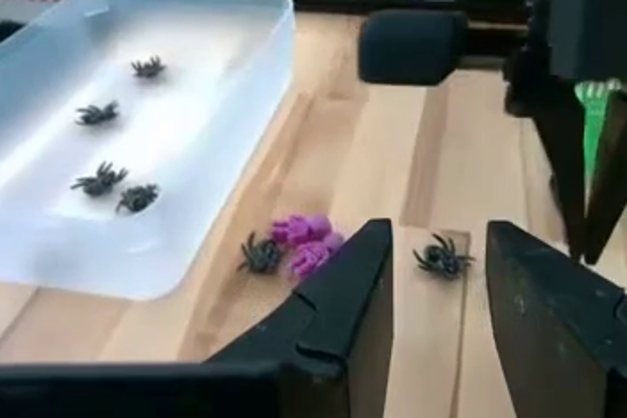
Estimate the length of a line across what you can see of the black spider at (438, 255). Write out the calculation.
Actual size ≈ 2.4 cm
Edges: (427, 246), (460, 274)
Size in the image = √((460 - 427)² + (274 - 246)²) = 43 px
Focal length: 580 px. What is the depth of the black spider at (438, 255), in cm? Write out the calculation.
Distance from the camera = focal length · actual size / size in the image = 580 · 2.4 / 43 = 32.4 cm
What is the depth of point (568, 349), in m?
0.069
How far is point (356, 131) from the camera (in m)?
0.421
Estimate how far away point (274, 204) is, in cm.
36.2
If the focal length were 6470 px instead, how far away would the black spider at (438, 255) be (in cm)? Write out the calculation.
Distance from the camera = focal length · actual size / size in the image = 6470 · 2.4 / 43 = 361.1 cm
